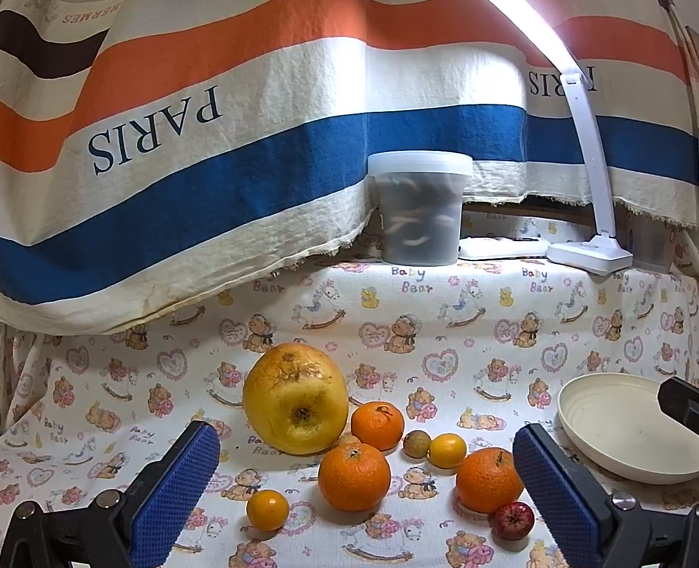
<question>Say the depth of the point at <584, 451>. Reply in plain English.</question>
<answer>The point at <584, 451> sits 21.0 centimetres from the camera.</answer>
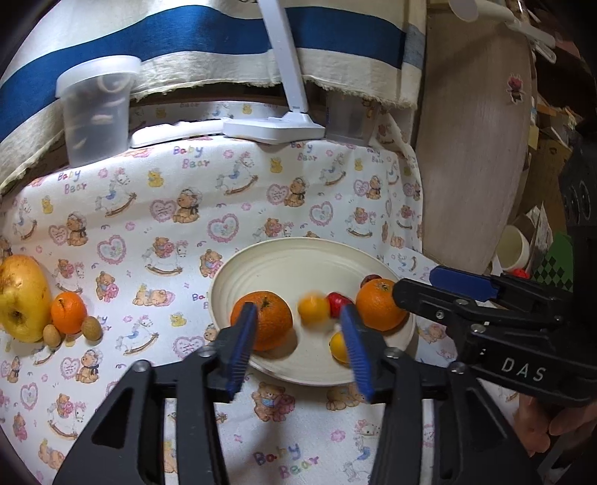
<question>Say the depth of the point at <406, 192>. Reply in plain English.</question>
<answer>The point at <406, 192> sits 37.6 centimetres from the camera.</answer>
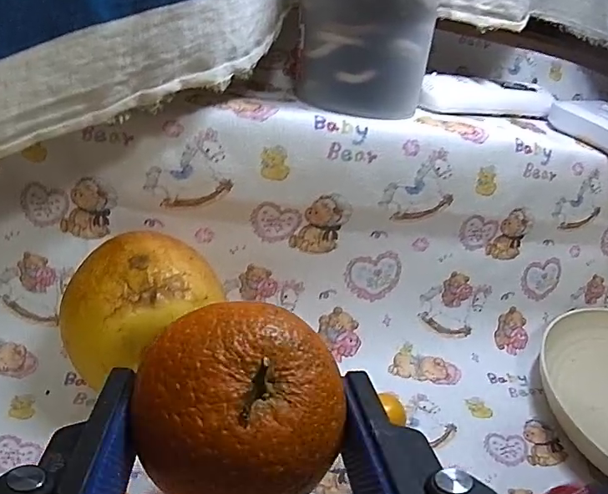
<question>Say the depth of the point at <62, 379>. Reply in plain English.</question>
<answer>The point at <62, 379> sits 26.3 centimetres from the camera.</answer>
